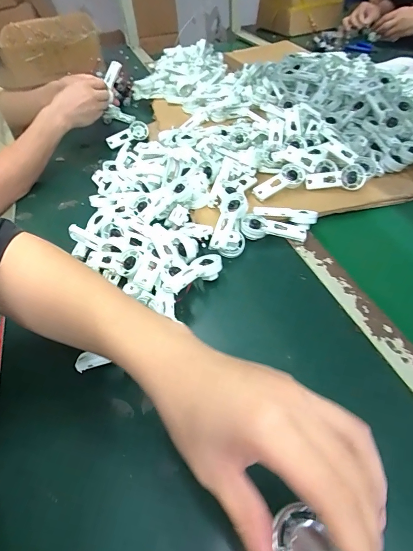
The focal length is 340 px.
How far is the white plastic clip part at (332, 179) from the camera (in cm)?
56.0
